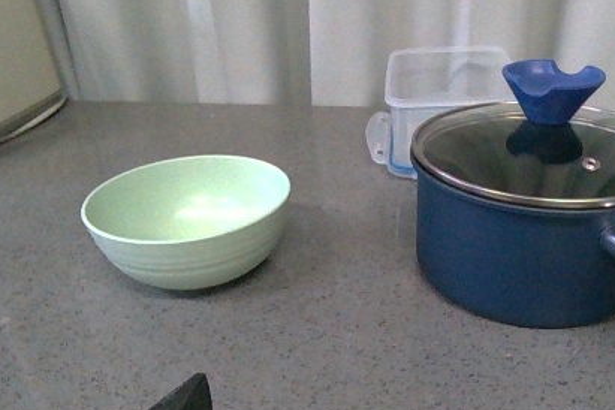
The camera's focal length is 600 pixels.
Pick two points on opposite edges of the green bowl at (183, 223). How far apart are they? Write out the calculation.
Actual span: about 12.2 cm
Edge pixels: (84, 222), (283, 222)
Span in pixels = 283 - 84 = 199 px
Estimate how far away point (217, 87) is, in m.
0.750
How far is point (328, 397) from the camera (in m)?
0.310
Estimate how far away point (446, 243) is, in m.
0.359
